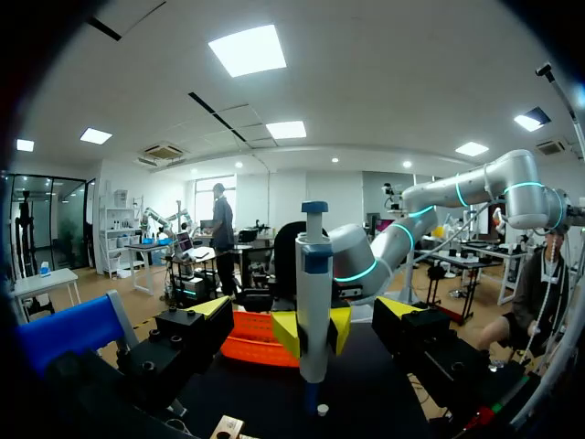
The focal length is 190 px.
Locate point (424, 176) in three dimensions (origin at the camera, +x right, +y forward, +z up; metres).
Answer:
(3.831, 5.006, 1.646)

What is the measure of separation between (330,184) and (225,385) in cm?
512.6

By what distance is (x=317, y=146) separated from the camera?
3.579 metres

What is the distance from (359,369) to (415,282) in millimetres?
3450

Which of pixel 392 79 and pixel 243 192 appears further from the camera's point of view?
pixel 243 192

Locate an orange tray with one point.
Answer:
[256,343]

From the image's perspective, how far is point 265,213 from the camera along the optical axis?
16.948 ft

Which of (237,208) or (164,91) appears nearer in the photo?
(164,91)

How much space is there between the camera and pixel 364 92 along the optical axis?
180.2 cm

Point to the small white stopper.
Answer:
[322,410]

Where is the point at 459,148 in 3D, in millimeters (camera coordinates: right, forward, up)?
(3285, 2774, 1673)

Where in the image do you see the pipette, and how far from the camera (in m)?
[313,302], 0.120 m

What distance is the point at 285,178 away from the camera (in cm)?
510.3

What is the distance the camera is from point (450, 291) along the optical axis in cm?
242.1

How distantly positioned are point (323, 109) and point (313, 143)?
4.183 ft

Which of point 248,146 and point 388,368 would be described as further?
point 248,146

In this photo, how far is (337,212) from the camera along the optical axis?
5114mm

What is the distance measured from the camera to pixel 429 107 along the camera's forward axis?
5.840ft

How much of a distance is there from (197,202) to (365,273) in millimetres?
6027

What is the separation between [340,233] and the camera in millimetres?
387
